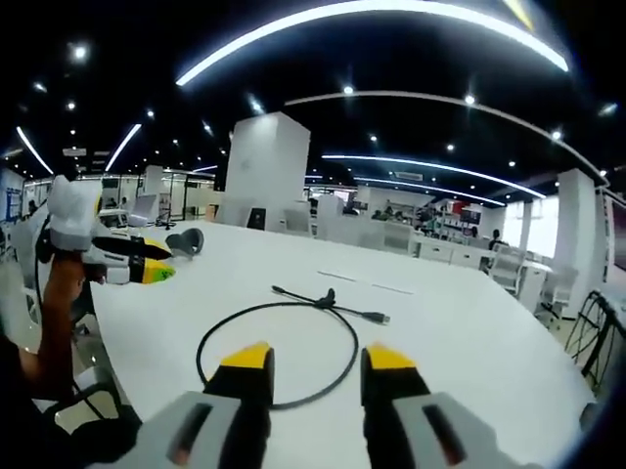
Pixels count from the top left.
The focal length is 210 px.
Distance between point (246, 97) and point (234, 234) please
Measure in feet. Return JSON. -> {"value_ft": 8.6}
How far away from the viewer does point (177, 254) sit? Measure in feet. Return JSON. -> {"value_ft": 1.8}
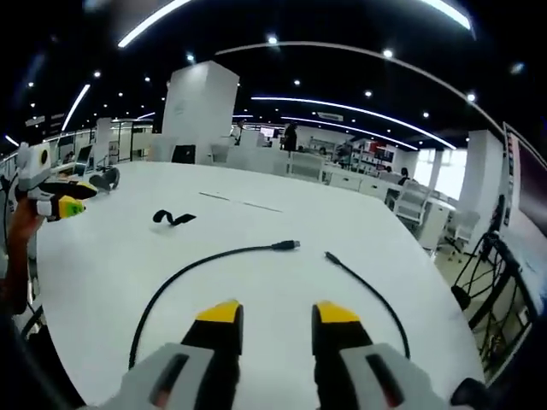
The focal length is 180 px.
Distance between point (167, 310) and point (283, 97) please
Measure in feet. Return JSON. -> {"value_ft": 18.3}
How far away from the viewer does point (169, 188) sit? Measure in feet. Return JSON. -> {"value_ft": 1.9}
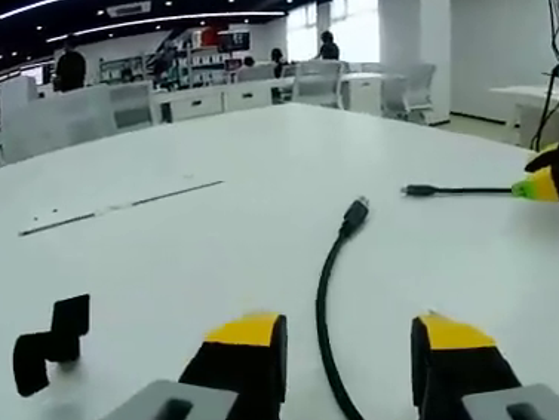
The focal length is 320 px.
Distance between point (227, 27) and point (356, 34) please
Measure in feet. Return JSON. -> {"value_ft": 8.2}
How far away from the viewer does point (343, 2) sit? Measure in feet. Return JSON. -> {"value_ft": 15.7}
